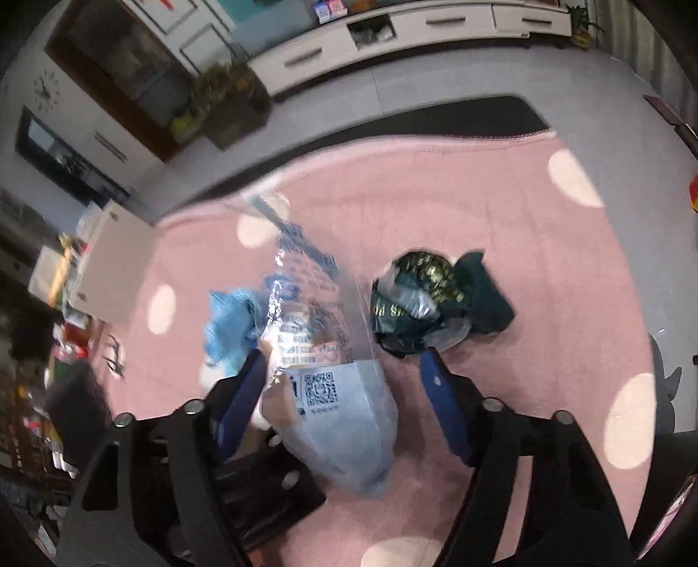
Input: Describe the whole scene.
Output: A gripper with black and blue fingers is over a table covered by a spotted pink cloth, with a clear plastic package, a dark green wrapper and a crumpled blue item on it. Behind the table is a room with a grey floor, a long white cabinet, a plant and a clock on the wall.
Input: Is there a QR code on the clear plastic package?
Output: Yes, there is a QR code on the package.
Input: Estimate the camera's range to the crumpled dark-green wrapper at pixel <432, 301>.
Output: About 13.1 centimeters.
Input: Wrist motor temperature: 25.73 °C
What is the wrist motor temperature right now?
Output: The wrist motor temperature is 25.73 °C.
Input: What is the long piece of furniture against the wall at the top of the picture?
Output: A white cabinet with drawers
